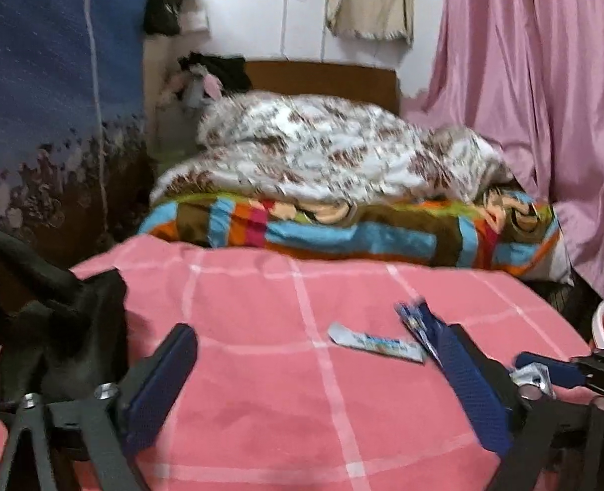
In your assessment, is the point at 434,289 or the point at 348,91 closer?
the point at 434,289

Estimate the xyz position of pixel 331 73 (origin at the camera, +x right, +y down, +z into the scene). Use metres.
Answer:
(0.235, -1.446, 2.285)

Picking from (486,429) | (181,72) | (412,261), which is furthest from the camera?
(181,72)

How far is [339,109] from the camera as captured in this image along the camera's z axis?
1.54m

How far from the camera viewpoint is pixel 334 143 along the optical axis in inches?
42.23

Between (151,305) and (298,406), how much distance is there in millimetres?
161

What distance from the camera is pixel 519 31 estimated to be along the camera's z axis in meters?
0.82

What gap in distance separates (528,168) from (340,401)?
120.3 centimetres

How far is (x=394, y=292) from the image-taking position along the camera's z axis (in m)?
0.29

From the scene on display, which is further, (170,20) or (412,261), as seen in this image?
(170,20)

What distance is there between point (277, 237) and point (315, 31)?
2370 millimetres

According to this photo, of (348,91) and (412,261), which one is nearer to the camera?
(412,261)

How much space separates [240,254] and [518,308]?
312mm

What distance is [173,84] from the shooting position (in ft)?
6.28

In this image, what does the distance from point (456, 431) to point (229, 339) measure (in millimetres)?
177

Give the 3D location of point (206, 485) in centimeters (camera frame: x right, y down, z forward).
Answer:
(-5.2, 12.8, 12.0)

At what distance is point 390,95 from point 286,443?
2.79 metres

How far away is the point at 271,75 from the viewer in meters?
2.23

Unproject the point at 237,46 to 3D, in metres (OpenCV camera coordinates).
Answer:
(-0.560, -1.671, 2.140)

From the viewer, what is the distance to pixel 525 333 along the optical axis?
224 mm

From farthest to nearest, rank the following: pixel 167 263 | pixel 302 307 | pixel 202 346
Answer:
pixel 167 263 → pixel 302 307 → pixel 202 346

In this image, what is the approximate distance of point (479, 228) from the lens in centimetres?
65.9

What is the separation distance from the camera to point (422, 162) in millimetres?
861
